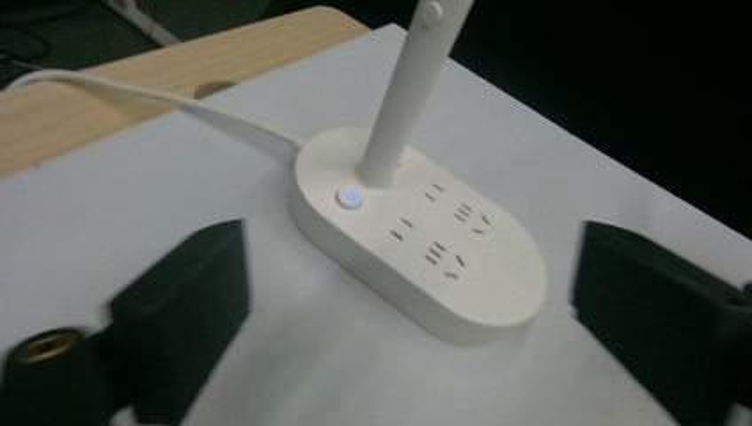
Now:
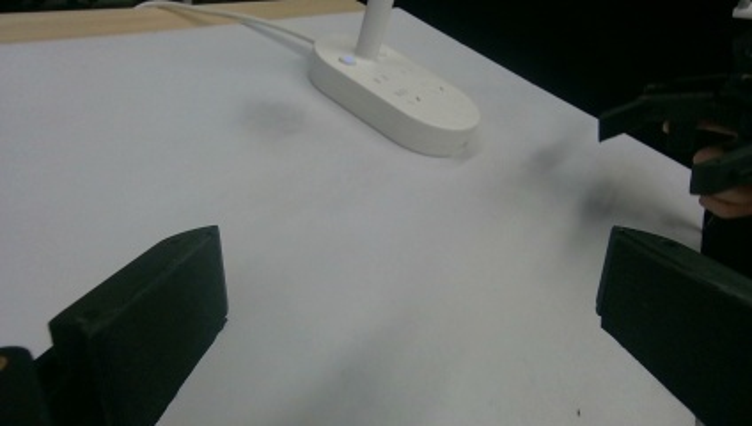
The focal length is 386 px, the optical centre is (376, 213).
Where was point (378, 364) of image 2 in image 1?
out of view
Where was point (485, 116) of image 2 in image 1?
[530, 222]
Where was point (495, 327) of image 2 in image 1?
out of view
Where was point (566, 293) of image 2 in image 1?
out of view
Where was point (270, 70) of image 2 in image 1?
[231, 209]
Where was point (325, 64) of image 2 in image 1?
[316, 213]
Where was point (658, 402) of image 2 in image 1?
out of view
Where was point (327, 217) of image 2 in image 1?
out of view
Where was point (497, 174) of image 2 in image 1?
[568, 351]
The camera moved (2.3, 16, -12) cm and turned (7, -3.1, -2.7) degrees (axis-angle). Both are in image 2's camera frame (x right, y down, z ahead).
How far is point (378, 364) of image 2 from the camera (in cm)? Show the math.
Match in image 1: out of view, so can't triangulate
Depth by eye ~ 19.4 cm
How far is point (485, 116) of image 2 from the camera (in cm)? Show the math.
Match in image 1: (530, 222)
Lens distortion: small
With the camera's turn undone = (530, 222) rotated by (-7, 3.1, 2.7) degrees = (555, 278)
Disparity in y = 278 - 116 = 162 px
Pixels from centre = 278 - 213 = 65 px
Depth = (focal length * move down - pixels from centre * move ahead) / disparity = (386 * 16 - 65 * (-12)) / 162 = (6176 - (-780)) / 162 = 6956 / 162 = 42.9 cm
